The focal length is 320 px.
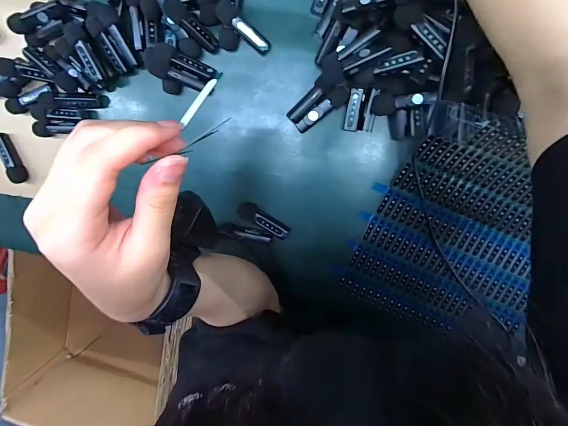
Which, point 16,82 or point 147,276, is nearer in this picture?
point 147,276

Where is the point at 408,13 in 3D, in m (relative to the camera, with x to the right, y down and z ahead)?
(0.109, -0.175, 0.274)

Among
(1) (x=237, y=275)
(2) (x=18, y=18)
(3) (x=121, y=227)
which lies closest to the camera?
(3) (x=121, y=227)

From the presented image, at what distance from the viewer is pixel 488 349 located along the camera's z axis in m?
0.38

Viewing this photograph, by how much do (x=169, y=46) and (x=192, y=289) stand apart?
0.851 feet

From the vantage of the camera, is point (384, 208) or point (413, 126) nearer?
point (413, 126)

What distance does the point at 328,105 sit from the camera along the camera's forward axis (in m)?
0.34

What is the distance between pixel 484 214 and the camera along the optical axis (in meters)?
0.37

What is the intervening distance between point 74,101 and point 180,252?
0.27 m

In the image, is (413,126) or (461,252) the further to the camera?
(461,252)

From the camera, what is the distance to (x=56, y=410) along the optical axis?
0.68 meters

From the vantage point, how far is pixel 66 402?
27.78 inches

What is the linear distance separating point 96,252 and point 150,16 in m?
0.31

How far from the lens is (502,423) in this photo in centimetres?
36.6

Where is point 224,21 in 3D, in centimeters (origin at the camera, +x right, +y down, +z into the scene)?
(-6.3, -20.1, 31.9)

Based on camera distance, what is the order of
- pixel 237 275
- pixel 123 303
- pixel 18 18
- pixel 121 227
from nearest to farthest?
pixel 121 227 → pixel 123 303 → pixel 237 275 → pixel 18 18

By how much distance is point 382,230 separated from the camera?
38.2cm

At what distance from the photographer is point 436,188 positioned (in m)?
0.36

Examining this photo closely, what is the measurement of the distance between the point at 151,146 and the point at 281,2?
0.937 feet

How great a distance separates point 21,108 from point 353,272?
1.474 feet

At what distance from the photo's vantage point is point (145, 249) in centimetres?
14.6

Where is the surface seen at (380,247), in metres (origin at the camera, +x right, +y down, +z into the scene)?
(0.112, 0.039, 0.387)

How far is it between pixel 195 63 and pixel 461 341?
0.44 metres
